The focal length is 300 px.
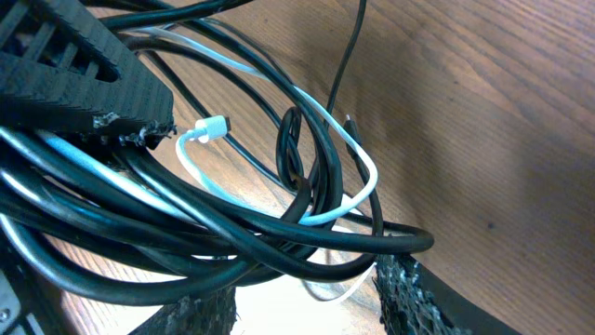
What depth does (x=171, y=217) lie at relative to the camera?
7.3 cm

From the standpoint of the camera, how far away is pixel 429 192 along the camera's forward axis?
23.5 centimetres

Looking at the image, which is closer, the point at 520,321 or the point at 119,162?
the point at 119,162

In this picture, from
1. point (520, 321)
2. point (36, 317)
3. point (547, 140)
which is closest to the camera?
point (520, 321)

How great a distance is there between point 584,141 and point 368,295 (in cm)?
24.4

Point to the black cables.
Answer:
(232, 232)

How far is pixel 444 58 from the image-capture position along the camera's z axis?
0.857 ft

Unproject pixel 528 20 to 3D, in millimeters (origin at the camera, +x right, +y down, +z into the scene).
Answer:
(200, -125, 256)

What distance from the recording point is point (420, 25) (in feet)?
0.900

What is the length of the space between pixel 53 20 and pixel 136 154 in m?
0.031

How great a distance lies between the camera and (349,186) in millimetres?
249

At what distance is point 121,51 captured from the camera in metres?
0.072

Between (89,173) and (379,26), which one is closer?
(89,173)

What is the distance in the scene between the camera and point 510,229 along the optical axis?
21.7 centimetres

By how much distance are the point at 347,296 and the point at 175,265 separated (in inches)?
7.16

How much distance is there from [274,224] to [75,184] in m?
0.045

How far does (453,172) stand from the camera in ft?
0.771

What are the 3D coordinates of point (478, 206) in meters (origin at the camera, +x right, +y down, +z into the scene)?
(0.138, 0.030, 0.225)

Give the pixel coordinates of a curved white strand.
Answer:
[373,175]
